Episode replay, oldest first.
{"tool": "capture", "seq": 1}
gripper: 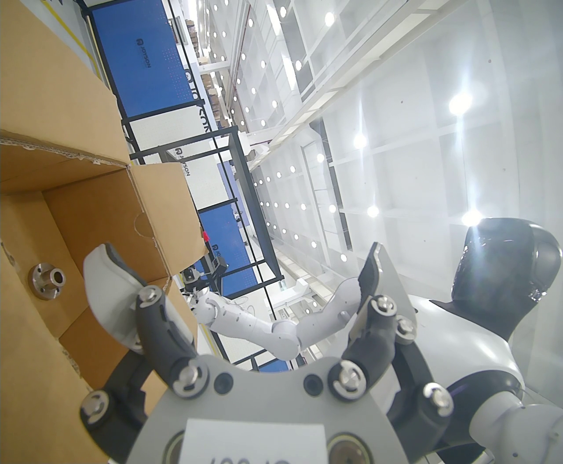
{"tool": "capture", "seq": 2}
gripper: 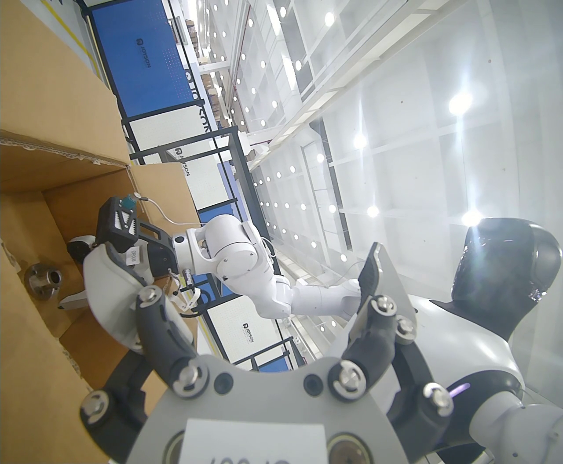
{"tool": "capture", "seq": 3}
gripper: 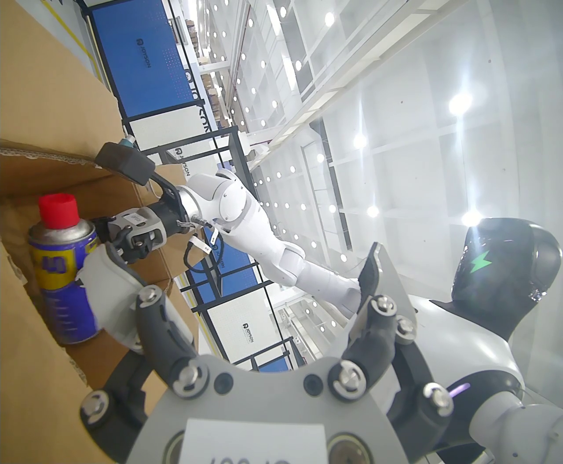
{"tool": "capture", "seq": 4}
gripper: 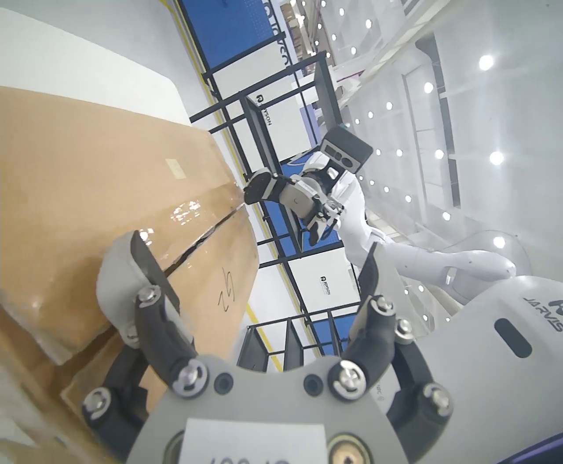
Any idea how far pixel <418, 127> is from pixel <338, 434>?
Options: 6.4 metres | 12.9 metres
6.4 metres
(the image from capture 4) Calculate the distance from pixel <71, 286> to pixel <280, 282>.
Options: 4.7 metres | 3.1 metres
3.1 metres
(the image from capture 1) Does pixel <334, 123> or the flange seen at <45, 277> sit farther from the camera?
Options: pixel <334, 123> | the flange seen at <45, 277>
pixel <334, 123>
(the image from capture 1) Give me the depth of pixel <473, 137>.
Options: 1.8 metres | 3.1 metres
3.1 metres
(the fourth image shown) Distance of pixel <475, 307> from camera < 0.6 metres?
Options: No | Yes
Yes
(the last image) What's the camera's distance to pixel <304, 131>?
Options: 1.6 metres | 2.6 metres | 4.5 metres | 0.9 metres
2.6 metres
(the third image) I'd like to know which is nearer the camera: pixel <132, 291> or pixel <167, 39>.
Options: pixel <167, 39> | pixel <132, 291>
pixel <132, 291>
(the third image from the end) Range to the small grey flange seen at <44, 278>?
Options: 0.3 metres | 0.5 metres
0.3 metres
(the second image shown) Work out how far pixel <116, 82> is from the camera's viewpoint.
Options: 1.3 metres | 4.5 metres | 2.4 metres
2.4 metres
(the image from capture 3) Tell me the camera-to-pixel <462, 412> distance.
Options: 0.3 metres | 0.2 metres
0.3 metres
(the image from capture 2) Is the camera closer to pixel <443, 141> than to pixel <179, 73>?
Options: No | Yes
No
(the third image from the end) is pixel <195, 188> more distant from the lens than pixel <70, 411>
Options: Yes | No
Yes
